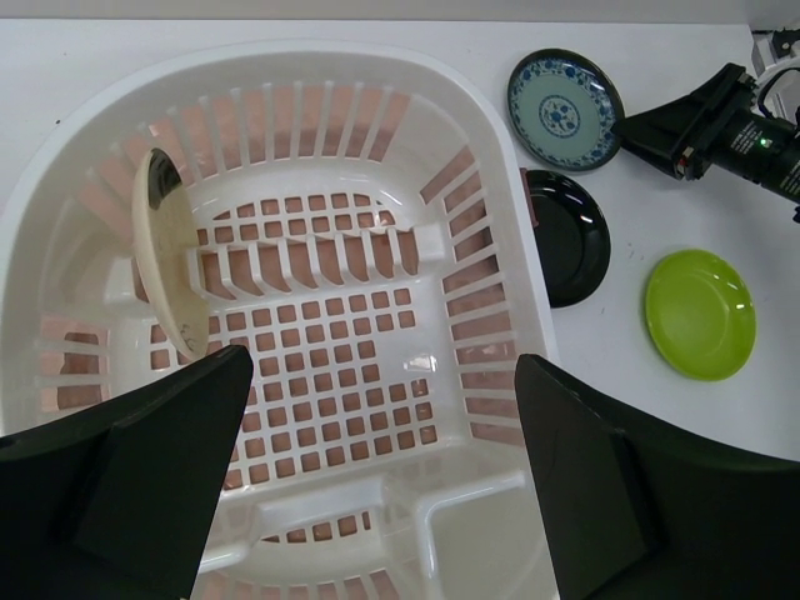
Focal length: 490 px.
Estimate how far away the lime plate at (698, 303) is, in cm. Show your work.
Actual span: about 15.3 cm
Opposite edges: (679, 251), (722, 379)
Span in pixels = sqrt((722 - 679)^2 + (379 - 251)^2) = 135 px
Depth = focal length * actual span / span in pixels = 490 * 15.3 / 135 = 55.5 cm
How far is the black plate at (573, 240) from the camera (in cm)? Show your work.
Actual span: about 13.6 cm
Opposite edges: (560, 175), (584, 298)
Span in pixels = sqrt((584 - 560)^2 + (298 - 175)^2) = 125 px
Depth = focal length * actual span / span in pixels = 490 * 13.6 / 125 = 53.3 cm
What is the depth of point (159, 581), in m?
0.097
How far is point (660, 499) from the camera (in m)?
0.066
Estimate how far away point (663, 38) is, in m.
0.631
